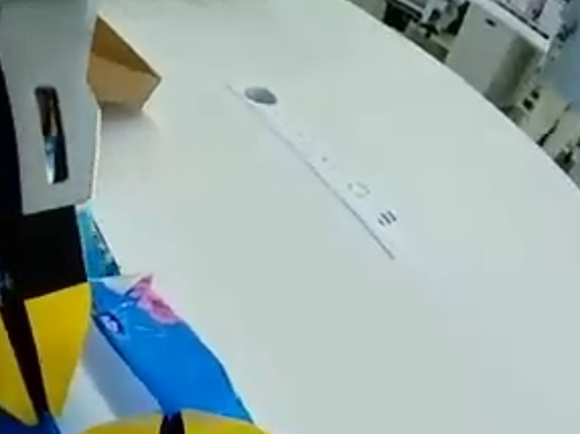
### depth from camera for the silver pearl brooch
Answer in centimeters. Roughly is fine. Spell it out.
Silver pearl brooch not found

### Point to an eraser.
Not in view

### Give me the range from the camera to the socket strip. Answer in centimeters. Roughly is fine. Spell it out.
Forty-four centimetres

